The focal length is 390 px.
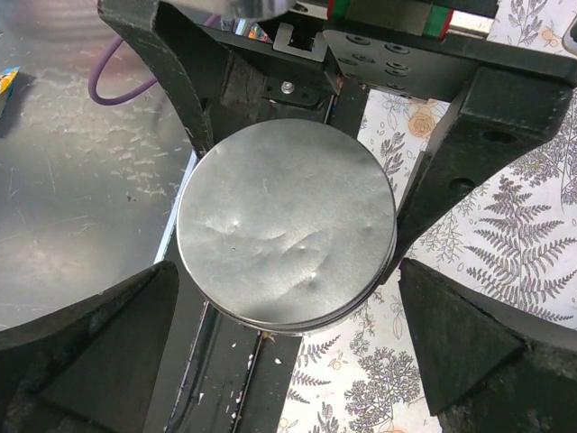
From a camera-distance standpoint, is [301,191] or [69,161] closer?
[301,191]

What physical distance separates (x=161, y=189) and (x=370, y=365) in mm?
280

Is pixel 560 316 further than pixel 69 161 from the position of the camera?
No

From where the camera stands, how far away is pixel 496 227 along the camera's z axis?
1.235 ft

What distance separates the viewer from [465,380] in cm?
9.3

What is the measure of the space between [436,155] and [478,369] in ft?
0.20

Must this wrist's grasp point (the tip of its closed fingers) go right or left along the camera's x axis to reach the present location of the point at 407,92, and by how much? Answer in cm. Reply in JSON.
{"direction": "right", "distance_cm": 4.1}

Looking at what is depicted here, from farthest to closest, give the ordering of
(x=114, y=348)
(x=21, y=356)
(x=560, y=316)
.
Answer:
(x=560, y=316) > (x=114, y=348) > (x=21, y=356)

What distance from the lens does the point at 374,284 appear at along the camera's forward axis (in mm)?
137

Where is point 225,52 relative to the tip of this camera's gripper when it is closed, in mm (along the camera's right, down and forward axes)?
(-24, -84, 3)

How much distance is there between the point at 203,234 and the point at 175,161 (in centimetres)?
30.6

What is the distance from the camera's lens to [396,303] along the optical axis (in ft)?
1.22

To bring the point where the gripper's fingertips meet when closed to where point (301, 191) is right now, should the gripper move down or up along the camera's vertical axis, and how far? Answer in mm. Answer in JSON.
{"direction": "up", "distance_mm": 29}

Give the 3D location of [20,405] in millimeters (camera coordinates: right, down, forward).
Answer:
(-44, 31, 64)

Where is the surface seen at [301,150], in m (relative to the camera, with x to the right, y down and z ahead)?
(0.005, -0.026, 0.151)

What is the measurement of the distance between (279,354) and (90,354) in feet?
1.05

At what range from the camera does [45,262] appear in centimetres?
42.2

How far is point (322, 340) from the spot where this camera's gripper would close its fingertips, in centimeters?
24.8

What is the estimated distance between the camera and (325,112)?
1.387 feet

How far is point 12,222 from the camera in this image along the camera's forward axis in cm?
43.8

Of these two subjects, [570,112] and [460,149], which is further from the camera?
[570,112]

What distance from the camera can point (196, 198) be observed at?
14.9cm

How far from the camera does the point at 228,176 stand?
151 millimetres

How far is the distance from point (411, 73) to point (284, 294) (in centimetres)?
8.0

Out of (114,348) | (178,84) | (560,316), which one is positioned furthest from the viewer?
(560,316)

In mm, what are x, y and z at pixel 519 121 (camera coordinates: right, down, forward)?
(53, -22, 88)

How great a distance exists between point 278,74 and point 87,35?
1.373 ft
